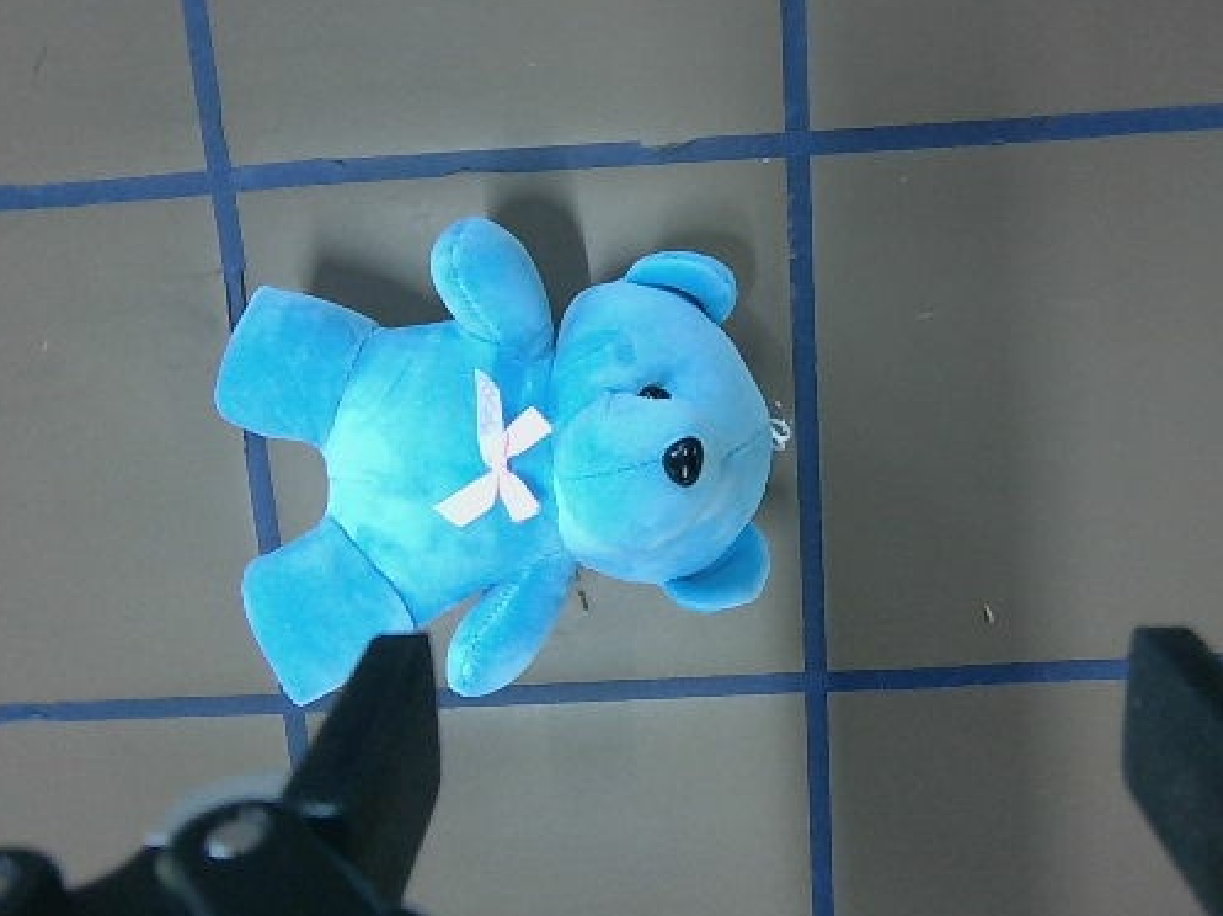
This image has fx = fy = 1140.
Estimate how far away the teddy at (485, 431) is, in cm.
43.2
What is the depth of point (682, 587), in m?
0.448
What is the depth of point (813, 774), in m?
0.499
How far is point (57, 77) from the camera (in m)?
0.461
